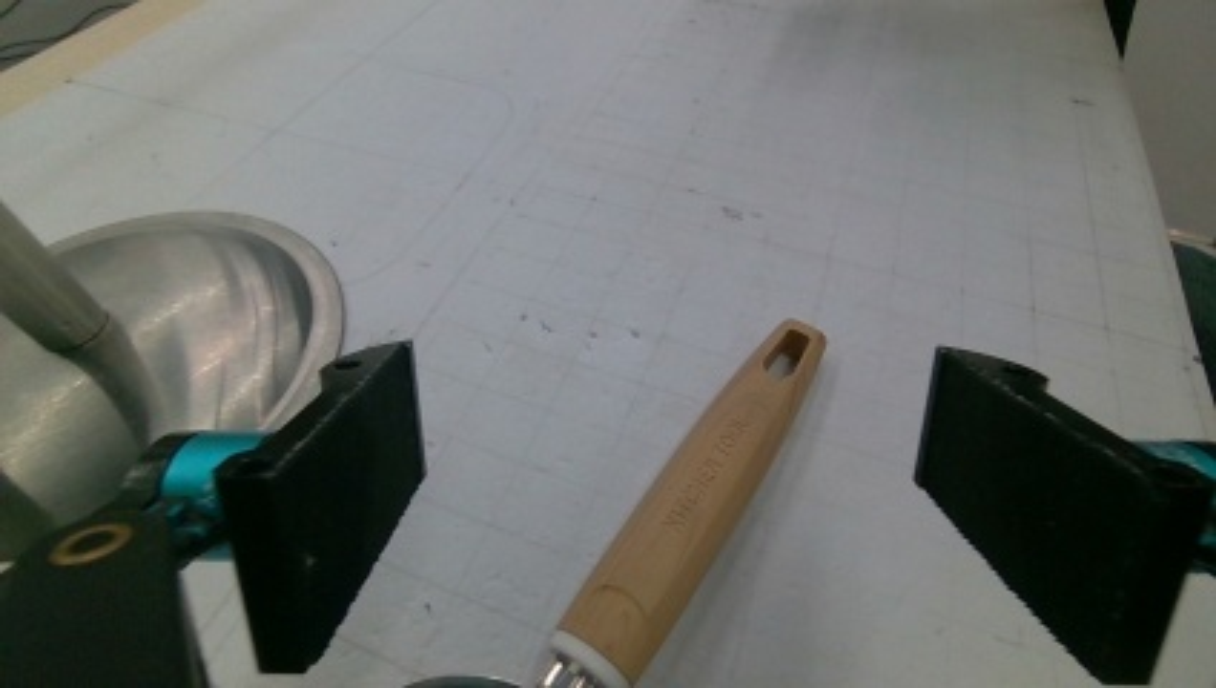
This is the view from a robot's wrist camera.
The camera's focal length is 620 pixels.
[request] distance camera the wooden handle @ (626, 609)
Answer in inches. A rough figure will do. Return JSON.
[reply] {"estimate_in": 5}
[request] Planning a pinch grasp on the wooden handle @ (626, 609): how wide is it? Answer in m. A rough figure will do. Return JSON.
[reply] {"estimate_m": 0.02}
